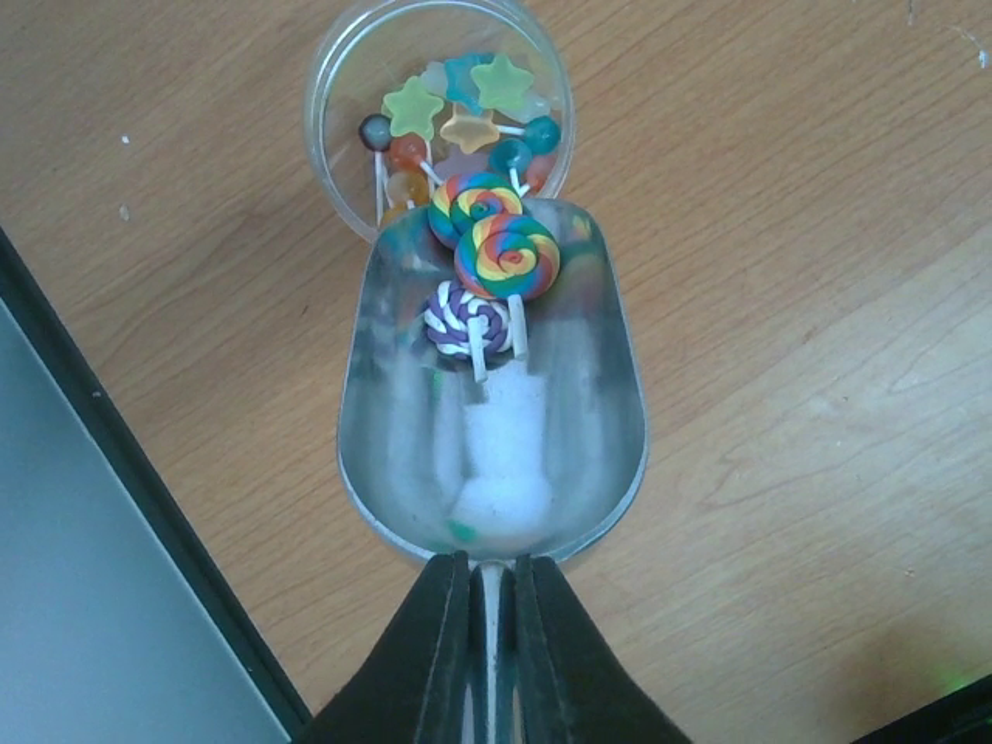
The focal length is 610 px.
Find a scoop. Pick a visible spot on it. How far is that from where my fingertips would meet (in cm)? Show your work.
Where the fingertips would meet: pixel (494, 593), depth: about 9.5 cm
Scoop: pixel (521, 464), depth: about 12.1 cm
Ahead = object depth - fingertip depth = 12.1 - 9.5 = 2.6 cm
Right of the fingertips: about 0.6 cm
Down from the fingertips: about -1.7 cm
Distance = sqrt(ahead^2 + right^2 + down^2) = sqrt(2.6^2 + 0.6^2 + (-1.7)^2) = 3.2 cm
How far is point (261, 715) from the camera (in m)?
0.327
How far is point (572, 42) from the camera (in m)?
0.233
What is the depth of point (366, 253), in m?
0.247
